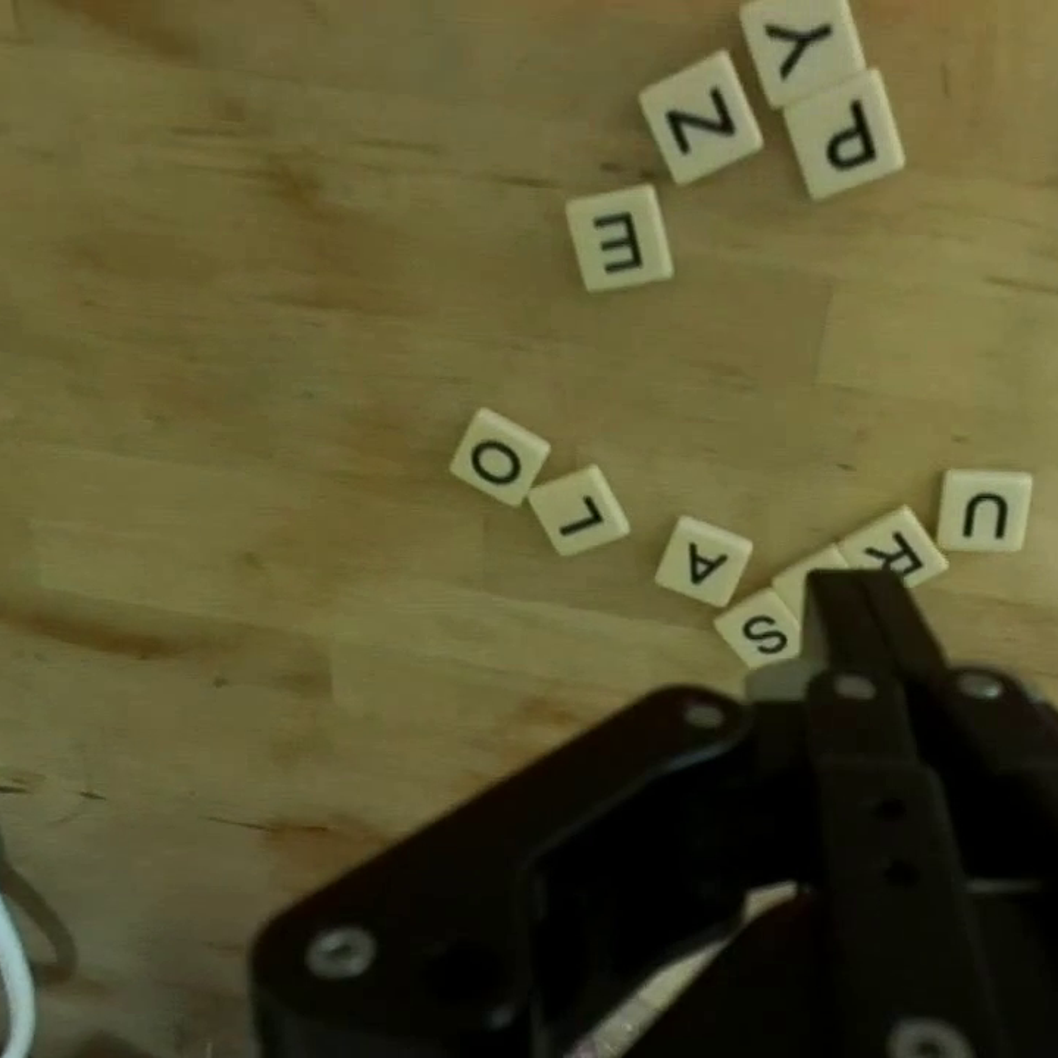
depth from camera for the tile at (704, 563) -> The tile at (704, 563) sits about 25.8cm away.
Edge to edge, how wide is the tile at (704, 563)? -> Just about 1.9cm.
